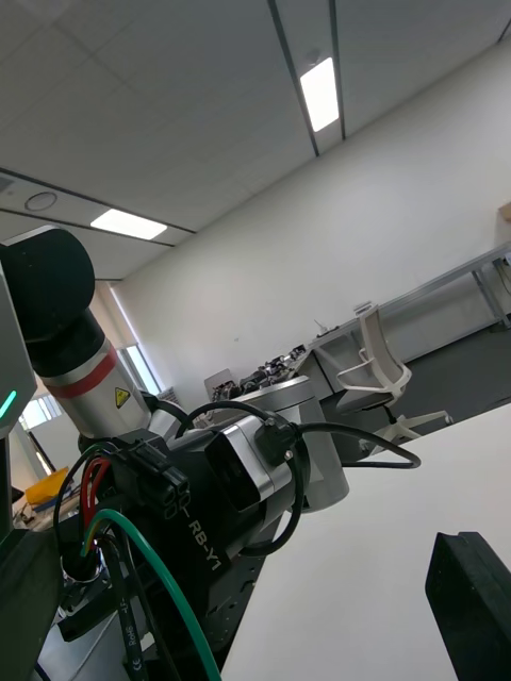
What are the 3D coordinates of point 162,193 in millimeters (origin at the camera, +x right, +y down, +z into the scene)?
(-821, -1400, 3929)

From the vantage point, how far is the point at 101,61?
2175mm

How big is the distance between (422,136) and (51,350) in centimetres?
502.7

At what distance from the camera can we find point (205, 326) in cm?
541.9

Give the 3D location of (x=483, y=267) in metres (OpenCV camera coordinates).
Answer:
(2.551, -0.808, 4.524)

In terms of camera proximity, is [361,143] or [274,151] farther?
[361,143]

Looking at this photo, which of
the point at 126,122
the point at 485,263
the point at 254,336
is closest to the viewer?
the point at 126,122

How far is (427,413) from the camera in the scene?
3.293 metres

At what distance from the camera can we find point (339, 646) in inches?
21.73

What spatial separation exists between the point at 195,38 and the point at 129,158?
107.7 centimetres

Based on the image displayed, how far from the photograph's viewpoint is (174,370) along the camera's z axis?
18.417 ft

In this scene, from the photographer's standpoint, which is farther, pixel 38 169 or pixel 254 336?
pixel 254 336

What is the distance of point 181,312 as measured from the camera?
5.502 meters

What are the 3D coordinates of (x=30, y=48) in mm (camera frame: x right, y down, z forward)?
(-1017, -1363, 1920)

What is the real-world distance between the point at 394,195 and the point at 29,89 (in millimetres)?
3689

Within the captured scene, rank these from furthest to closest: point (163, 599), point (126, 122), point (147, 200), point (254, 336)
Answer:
point (254, 336) > point (147, 200) > point (126, 122) > point (163, 599)

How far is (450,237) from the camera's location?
4469 millimetres

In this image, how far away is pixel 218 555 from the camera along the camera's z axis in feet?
0.810

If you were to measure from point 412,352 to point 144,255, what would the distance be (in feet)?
11.362

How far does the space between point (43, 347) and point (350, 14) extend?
3295 mm

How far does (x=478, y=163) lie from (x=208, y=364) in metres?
3.811

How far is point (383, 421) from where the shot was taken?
3.501 metres

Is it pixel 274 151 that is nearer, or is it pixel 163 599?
pixel 163 599
